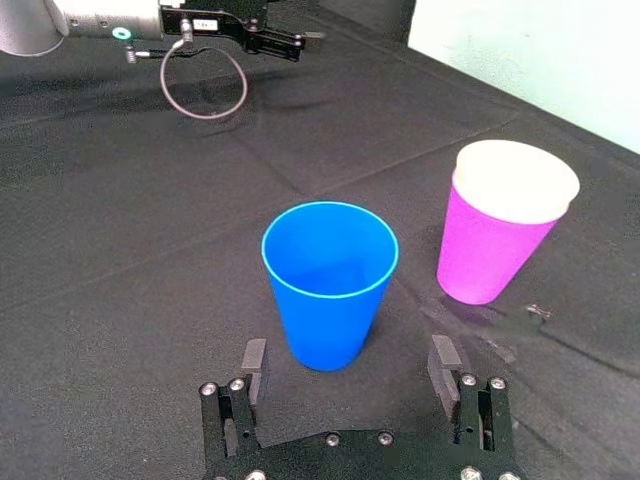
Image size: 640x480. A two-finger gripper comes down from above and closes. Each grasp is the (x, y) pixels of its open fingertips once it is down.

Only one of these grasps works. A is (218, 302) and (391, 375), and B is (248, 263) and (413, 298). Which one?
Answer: B

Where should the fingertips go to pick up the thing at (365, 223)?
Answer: [[245, 279], [410, 291]]

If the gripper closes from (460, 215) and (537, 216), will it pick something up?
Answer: No

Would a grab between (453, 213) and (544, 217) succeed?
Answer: No

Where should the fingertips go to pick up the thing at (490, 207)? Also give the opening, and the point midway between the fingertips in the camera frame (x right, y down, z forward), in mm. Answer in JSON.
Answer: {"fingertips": [[429, 189], [572, 241]], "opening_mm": 85, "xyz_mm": [103, -20, 234]}

